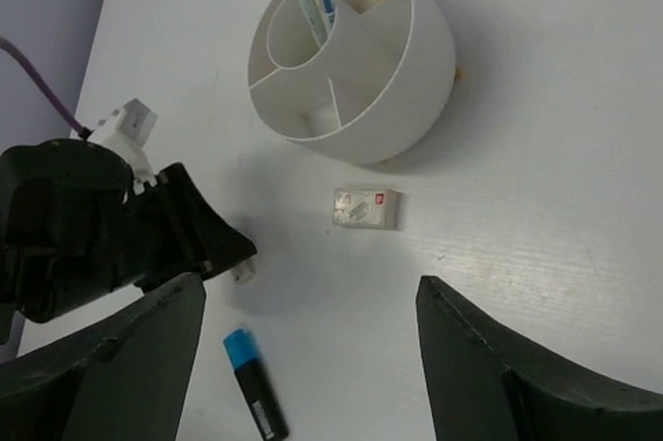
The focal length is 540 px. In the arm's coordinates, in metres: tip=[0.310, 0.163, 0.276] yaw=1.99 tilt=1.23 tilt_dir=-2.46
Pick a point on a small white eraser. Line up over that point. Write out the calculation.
Small white eraser: at (361, 208)
Where the gripper would land: (561, 332)
Gap right in the picture ≈ -0.139 m
Gap up in the picture ≈ 0.103 m
Picture right, in the arm's axes = (cos(yaw), sin(yaw)) = (cos(1.99), sin(1.99)) = (-0.407, 0.913)
Picture up, in the arm's axes = (-sin(yaw), cos(yaw)) = (-0.913, -0.407)
Move = gap right × picture right + gap up × picture up = -0.139 × (-0.407, 0.913) + 0.103 × (-0.913, -0.407) = (-0.037, -0.169) m
New position = tip + move = (0.310, 0.163) + (-0.037, -0.169) = (0.273, -0.006) m
Length of the move = √((-0.037)² + (-0.169)²) = 0.173 m
Already lined up (within 0.02 m)? 0.173 ≥ 0.02, so no
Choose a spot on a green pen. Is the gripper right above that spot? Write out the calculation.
Green pen: at (308, 4)
Where the gripper would land: (561, 332)
Gap right in the picture ≈ -0.111 m
Gap up in the picture ≈ 0.221 m
Picture right, in the arm's axes = (cos(yaw), sin(yaw)) = (cos(1.99), sin(1.99)) = (-0.407, 0.913)
Picture up, in the arm's axes = (-sin(yaw), cos(yaw)) = (-0.913, -0.407)
Move = gap right × picture right + gap up × picture up = -0.111 × (-0.407, 0.913) + 0.221 × (-0.913, -0.407) = (-0.157, -0.191) m
New position = tip + move = (0.310, 0.163) + (-0.157, -0.191) = (0.153, -0.028) m
Length of the move = √((-0.157)² + (-0.191)²) = 0.247 m
Lined up (within 0.02 m)? 0.247 ≥ 0.02, so no
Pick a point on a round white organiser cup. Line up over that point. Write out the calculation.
Round white organiser cup: at (336, 89)
Where the gripper would land: (561, 332)
Gap right in the picture ≈ -0.105 m
Gap up in the picture ≈ 0.164 m
Picture right, in the arm's axes = (cos(yaw), sin(yaw)) = (cos(1.99), sin(1.99)) = (-0.407, 0.913)
Picture up, in the arm's axes = (-sin(yaw), cos(yaw)) = (-0.913, -0.407)
Move = gap right × picture right + gap up × picture up = -0.105 × (-0.407, 0.913) + 0.164 × (-0.913, -0.407) = (-0.107, -0.163) m
New position = tip + move = (0.310, 0.163) + (-0.107, -0.163) = (0.203, 0.000) m
Length of the move = √((-0.107)² + (-0.163)²) = 0.195 m
Already lined up (within 0.02 m)? 0.195 ≥ 0.02, so no
